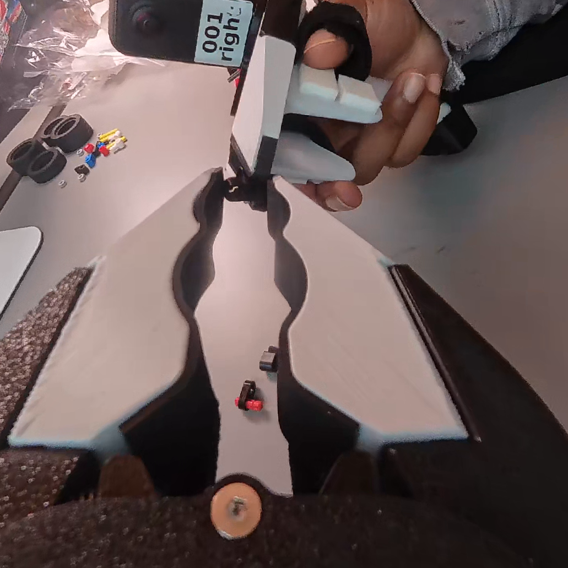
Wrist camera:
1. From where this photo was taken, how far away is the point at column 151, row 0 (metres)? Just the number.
0.220
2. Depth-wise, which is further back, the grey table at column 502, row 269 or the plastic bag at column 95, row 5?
plastic bag
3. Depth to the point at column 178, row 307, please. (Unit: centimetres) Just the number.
8.5
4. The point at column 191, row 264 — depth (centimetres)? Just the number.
9.9
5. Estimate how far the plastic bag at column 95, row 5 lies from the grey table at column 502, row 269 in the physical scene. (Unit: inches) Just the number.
24.7
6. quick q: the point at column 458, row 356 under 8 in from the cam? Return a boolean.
True
